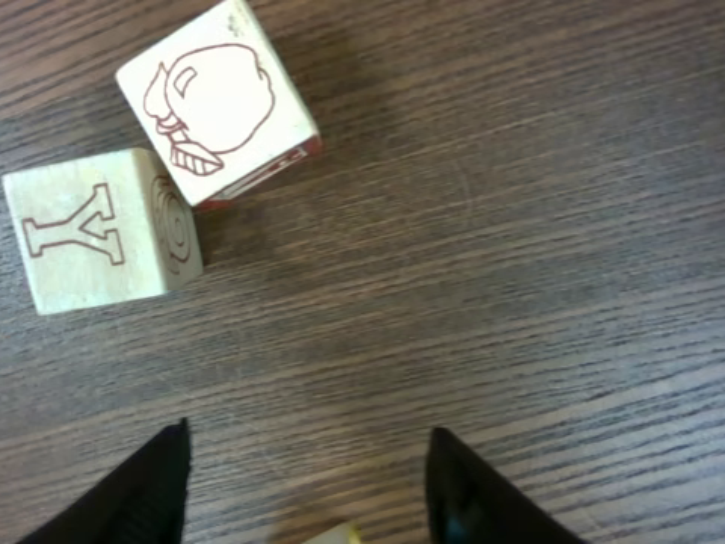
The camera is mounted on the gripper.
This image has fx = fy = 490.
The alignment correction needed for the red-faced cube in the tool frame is 19 mm left and 65 mm up.
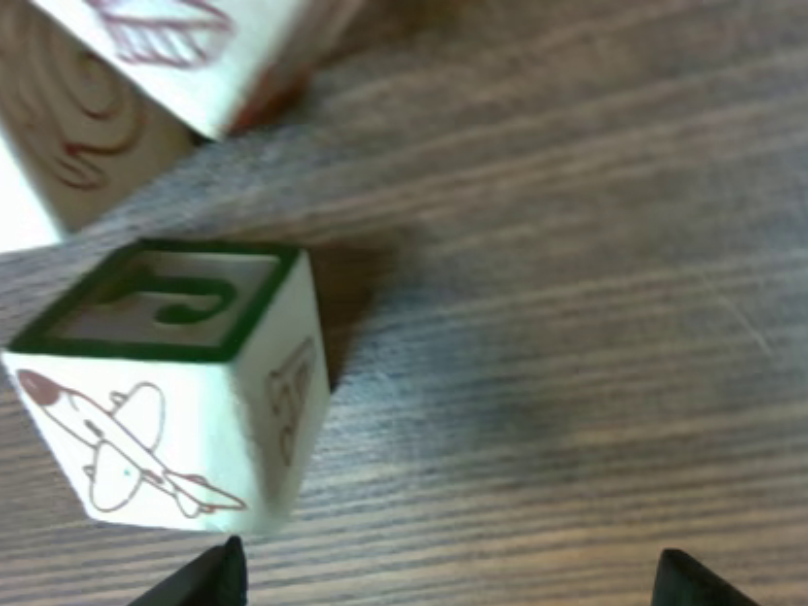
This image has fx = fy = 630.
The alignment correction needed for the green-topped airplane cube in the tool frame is 31 mm left and 40 mm up.
